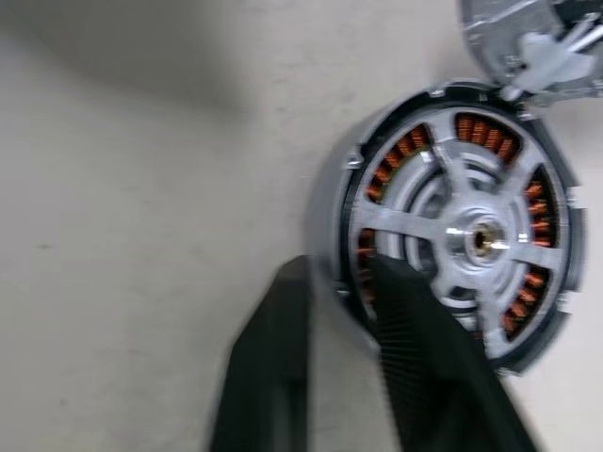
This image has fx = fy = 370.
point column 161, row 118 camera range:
106 millimetres
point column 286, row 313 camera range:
71 millimetres
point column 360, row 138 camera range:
107 millimetres
